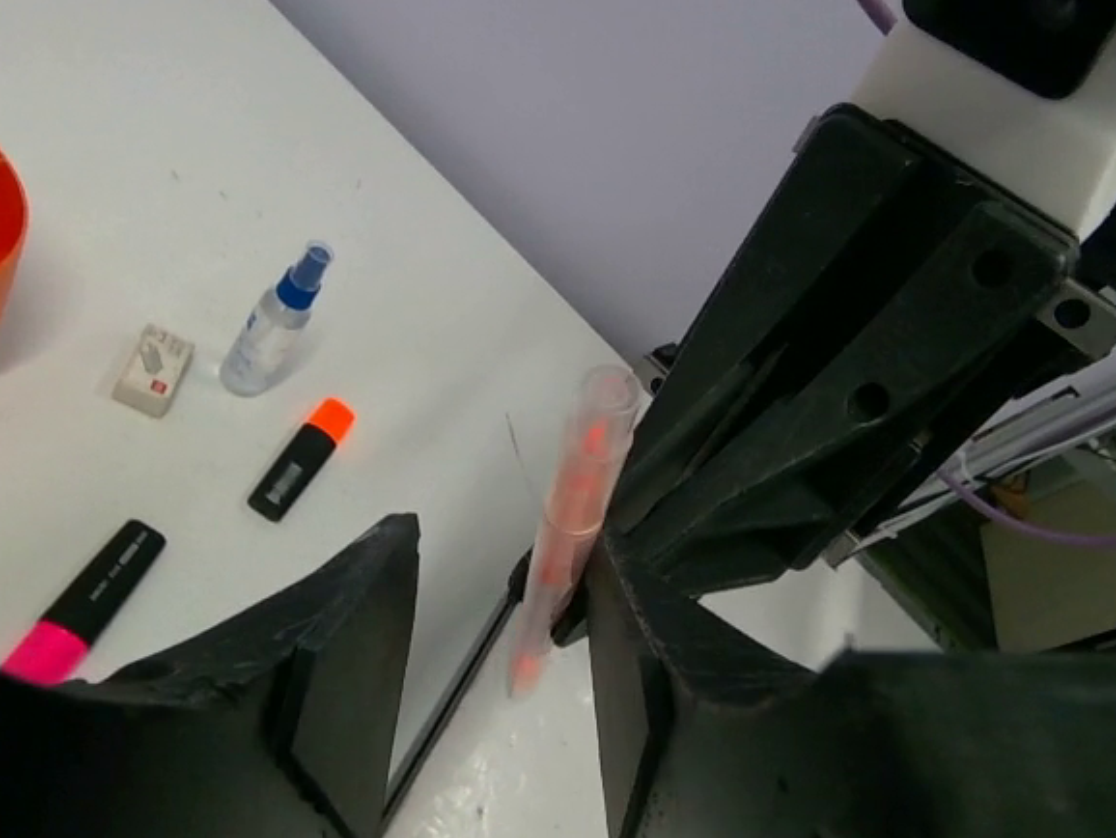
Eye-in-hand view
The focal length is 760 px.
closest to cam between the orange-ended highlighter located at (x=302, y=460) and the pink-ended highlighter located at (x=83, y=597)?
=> The pink-ended highlighter is nearer.
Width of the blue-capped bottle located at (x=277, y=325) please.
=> The blue-capped bottle located at (x=277, y=325): about 2.9 centimeters.
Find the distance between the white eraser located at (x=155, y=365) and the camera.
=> Somewhere near 46.1 centimeters.
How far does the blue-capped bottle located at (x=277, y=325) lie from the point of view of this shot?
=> Depth: 46.1 centimeters.
